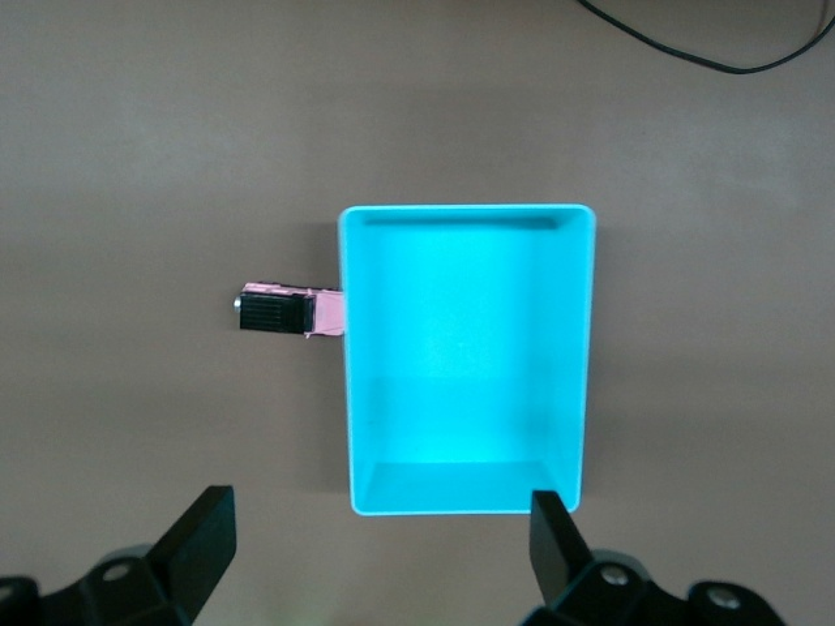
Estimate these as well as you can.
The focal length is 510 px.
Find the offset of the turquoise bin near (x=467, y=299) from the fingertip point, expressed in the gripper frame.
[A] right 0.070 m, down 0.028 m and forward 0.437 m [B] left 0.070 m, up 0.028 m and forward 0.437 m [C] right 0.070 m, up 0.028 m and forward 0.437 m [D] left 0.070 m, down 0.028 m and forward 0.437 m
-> [C] right 0.070 m, up 0.028 m and forward 0.437 m
